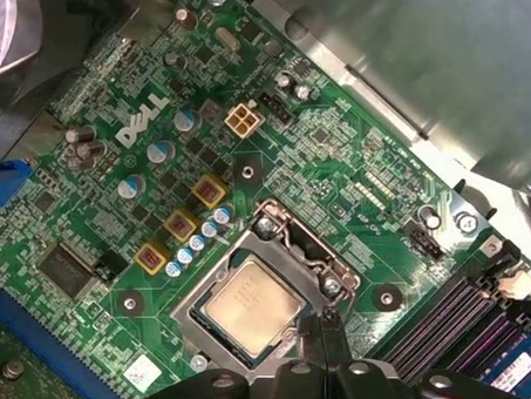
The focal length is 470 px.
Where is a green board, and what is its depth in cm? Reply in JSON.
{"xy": [333, 166], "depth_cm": 18.5}
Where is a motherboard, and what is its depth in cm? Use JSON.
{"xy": [218, 197], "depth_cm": 18.2}
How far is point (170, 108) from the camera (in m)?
0.19
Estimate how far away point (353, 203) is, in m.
0.18
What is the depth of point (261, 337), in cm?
18.6
